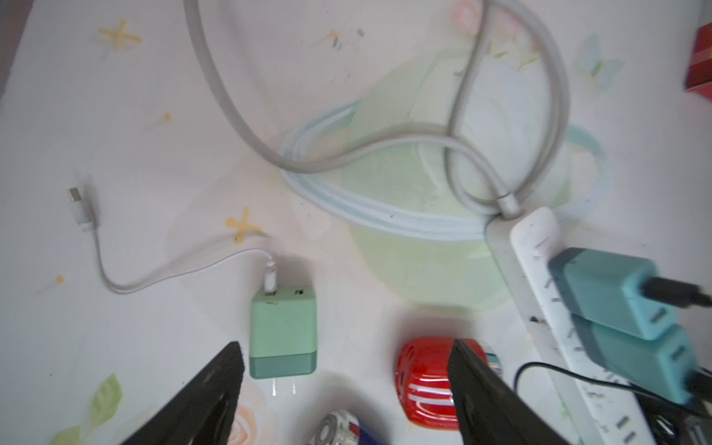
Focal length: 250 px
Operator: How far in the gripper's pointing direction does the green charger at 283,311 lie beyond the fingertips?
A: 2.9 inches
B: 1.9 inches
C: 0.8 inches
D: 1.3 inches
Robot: B
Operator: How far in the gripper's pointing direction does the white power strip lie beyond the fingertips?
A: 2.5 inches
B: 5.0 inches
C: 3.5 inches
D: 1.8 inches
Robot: C
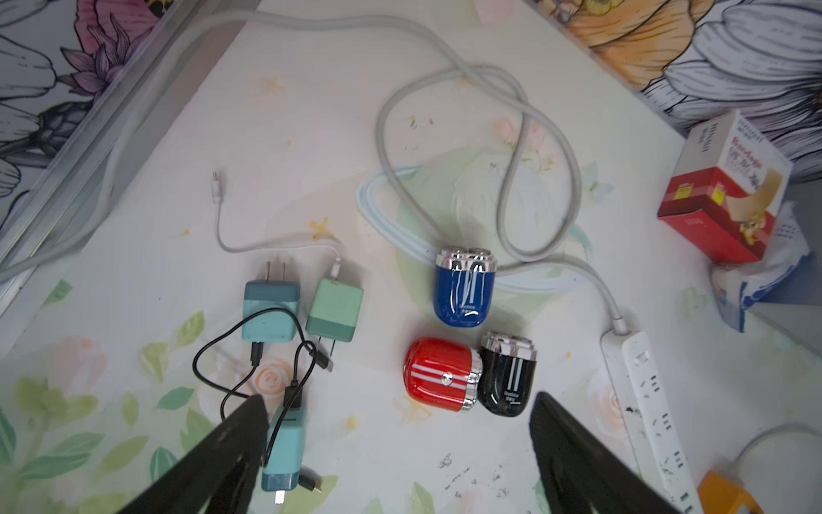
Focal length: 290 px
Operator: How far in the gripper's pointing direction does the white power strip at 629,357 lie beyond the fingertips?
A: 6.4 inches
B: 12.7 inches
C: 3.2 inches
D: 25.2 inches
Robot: A
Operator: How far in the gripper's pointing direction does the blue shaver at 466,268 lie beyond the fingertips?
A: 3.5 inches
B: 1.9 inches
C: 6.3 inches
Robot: C
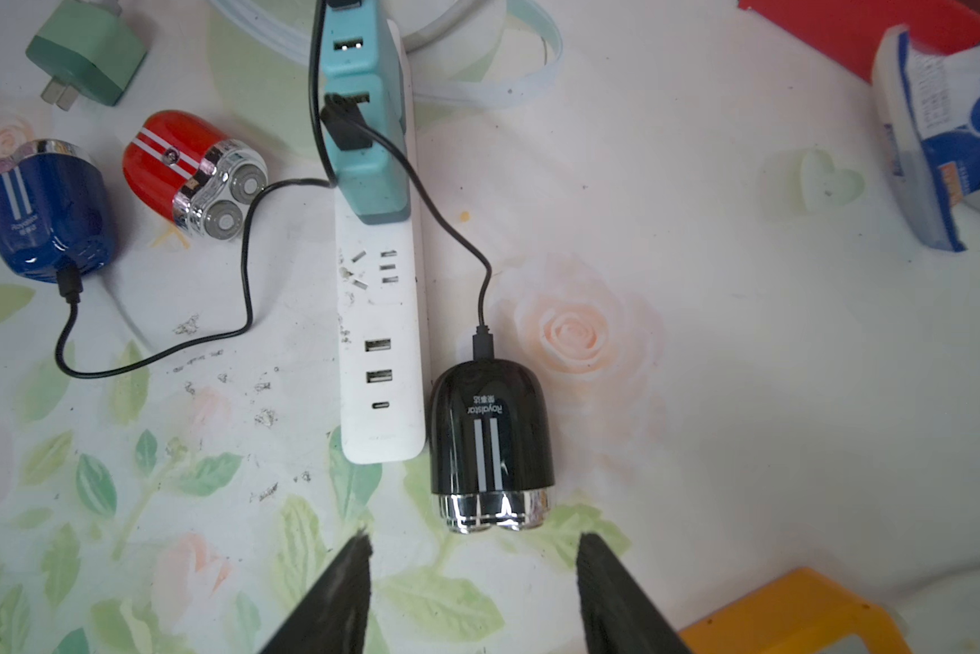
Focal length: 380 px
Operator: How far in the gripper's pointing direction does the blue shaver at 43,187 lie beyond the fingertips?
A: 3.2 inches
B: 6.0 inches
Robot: B
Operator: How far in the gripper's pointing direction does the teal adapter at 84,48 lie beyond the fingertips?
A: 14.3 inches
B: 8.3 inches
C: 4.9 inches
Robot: B
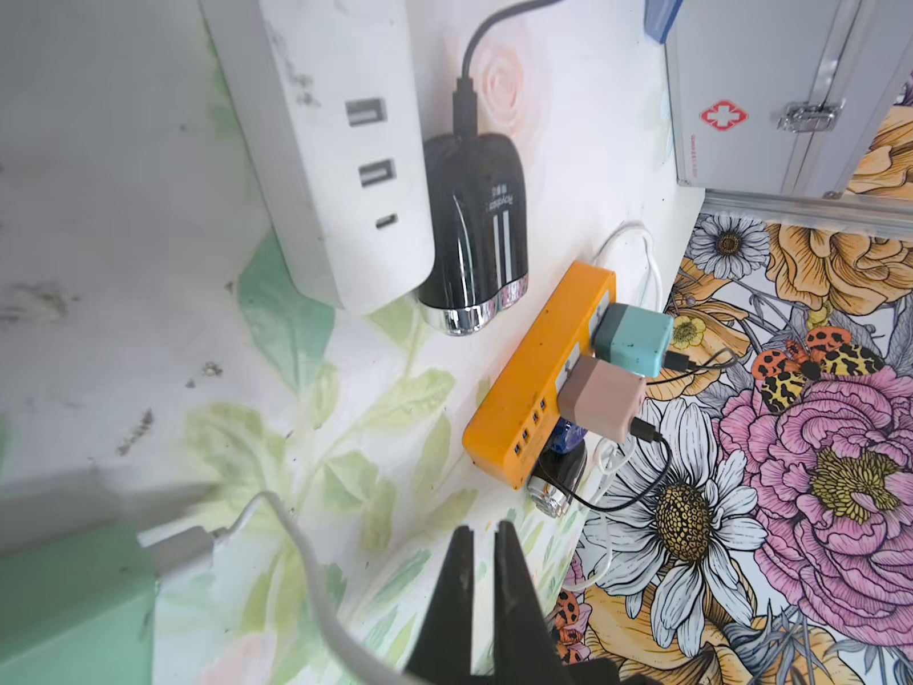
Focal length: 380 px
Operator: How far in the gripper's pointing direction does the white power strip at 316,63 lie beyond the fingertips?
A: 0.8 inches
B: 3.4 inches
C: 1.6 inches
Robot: C
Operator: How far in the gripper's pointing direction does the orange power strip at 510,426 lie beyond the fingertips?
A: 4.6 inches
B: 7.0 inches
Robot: A
